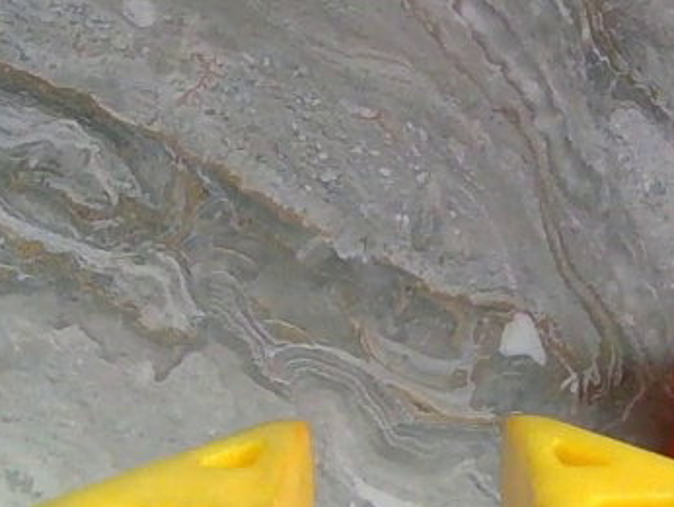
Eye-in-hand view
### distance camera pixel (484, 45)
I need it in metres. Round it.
about 0.31 metres

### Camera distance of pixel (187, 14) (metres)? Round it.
about 0.26 metres

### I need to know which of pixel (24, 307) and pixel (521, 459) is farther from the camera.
pixel (24, 307)

